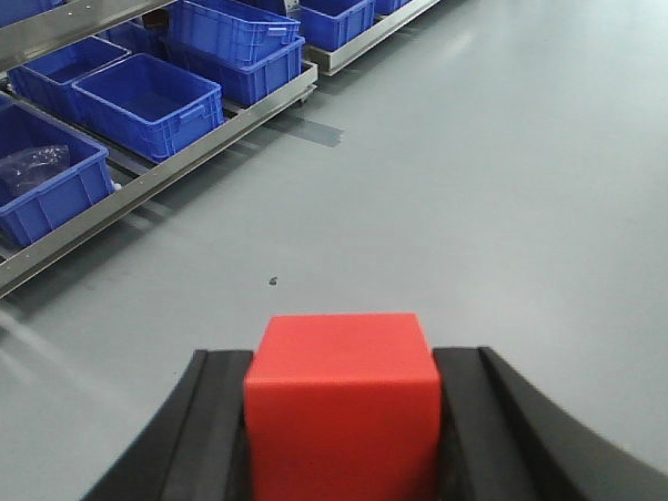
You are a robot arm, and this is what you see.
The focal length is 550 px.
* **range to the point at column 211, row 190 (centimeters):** 204
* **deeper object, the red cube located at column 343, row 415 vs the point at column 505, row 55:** point at column 505, row 55
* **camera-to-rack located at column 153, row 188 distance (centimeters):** 185
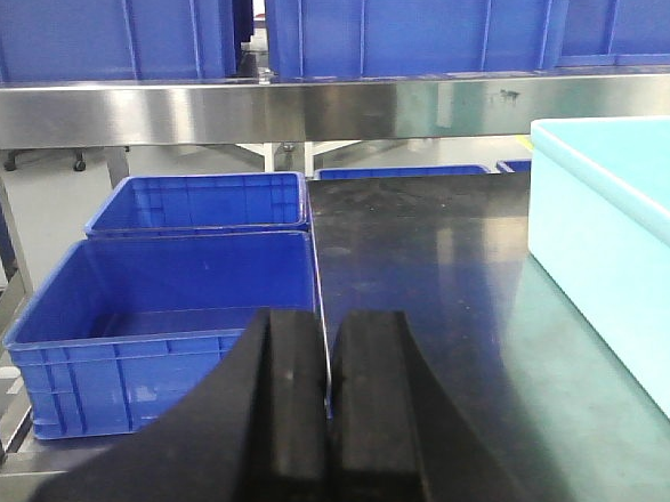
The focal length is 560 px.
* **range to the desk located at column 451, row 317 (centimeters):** 37
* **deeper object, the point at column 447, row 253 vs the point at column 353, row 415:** point at column 447, row 253
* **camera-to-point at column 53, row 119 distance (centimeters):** 55
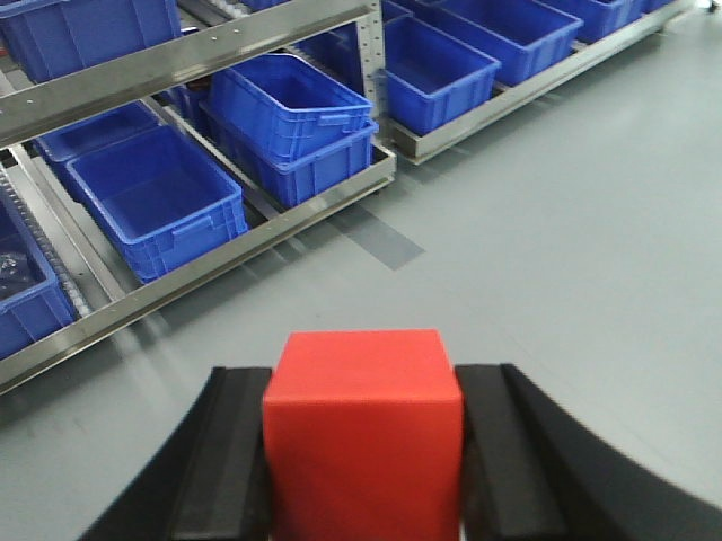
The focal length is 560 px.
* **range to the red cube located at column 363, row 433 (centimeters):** 9
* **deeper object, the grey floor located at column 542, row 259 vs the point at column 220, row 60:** grey floor located at column 542, row 259
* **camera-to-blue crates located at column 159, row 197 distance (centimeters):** 168
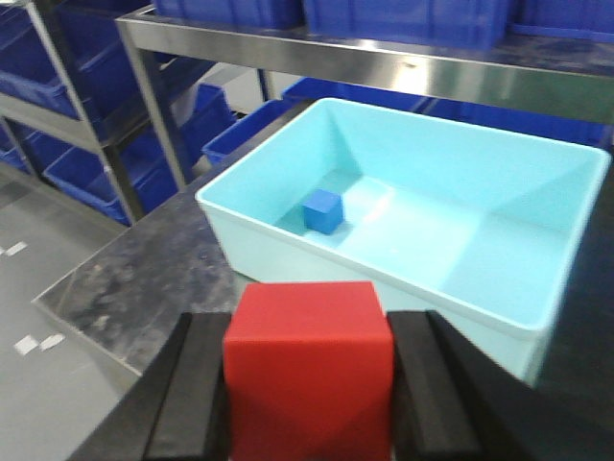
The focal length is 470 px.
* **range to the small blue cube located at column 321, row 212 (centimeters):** 52
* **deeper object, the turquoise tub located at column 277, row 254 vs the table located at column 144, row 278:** table
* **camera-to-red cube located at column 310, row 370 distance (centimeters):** 9
